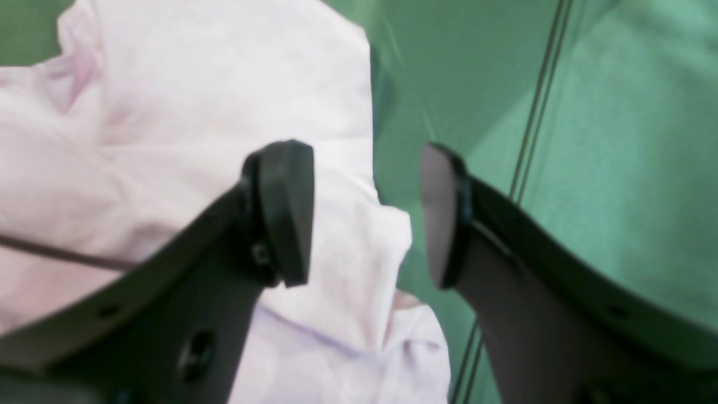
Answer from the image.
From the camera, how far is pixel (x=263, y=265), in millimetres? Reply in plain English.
Pixel (x=263, y=265) appears at a camera distance of 93 millimetres.
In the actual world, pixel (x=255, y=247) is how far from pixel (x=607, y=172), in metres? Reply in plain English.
In the real scene, pixel (x=255, y=247) and pixel (x=607, y=172) are separated by 0.240 metres, point to point.
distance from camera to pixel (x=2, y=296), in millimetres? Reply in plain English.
Pixel (x=2, y=296) has a depth from the camera of 194 millimetres.
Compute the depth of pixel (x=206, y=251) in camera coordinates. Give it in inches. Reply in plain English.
The distance from the camera to pixel (x=206, y=251) is 2.9 inches.
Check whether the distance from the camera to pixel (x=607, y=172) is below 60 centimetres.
Yep.
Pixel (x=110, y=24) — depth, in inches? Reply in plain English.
In camera coordinates, pixel (x=110, y=24) has a depth of 8.5 inches.
